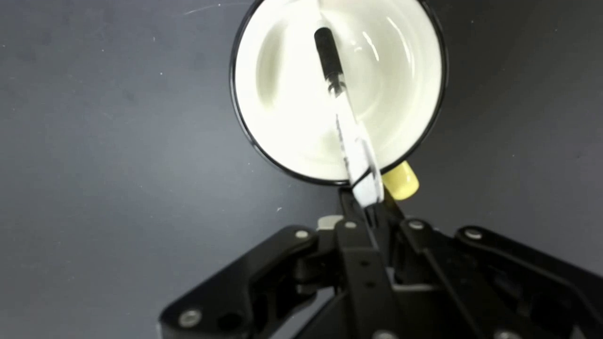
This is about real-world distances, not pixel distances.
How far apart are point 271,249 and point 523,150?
0.226m

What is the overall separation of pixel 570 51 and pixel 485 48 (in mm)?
58

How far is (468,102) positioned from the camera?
24.2 centimetres

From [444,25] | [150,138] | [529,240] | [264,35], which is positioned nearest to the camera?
[264,35]

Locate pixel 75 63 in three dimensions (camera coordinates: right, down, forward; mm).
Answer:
(-153, -73, 232)

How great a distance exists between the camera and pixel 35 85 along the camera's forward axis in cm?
23.6

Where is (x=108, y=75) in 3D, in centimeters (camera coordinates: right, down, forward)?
(-13.2, -6.5, 23.5)

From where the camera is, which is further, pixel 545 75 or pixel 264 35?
pixel 545 75

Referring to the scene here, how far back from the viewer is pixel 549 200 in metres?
0.265

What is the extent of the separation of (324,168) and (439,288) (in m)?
0.086

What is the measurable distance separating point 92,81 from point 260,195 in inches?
5.50

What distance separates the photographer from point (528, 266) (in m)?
0.103

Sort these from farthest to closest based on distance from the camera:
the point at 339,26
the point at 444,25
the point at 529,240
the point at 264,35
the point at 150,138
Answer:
the point at 529,240 > the point at 150,138 > the point at 444,25 > the point at 339,26 > the point at 264,35

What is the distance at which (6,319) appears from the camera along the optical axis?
29.8 cm

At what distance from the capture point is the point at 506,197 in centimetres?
26.4

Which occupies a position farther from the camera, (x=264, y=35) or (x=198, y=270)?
(x=198, y=270)

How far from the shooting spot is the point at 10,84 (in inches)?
9.30

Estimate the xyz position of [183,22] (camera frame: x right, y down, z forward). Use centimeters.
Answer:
(-7.8, -9.7, 22.5)

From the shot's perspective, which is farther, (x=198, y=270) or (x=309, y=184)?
(x=198, y=270)

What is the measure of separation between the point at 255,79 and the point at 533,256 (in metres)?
0.128

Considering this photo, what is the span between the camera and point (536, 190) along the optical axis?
0.861 feet

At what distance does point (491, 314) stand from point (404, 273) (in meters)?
0.052

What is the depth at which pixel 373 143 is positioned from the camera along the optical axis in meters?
0.176
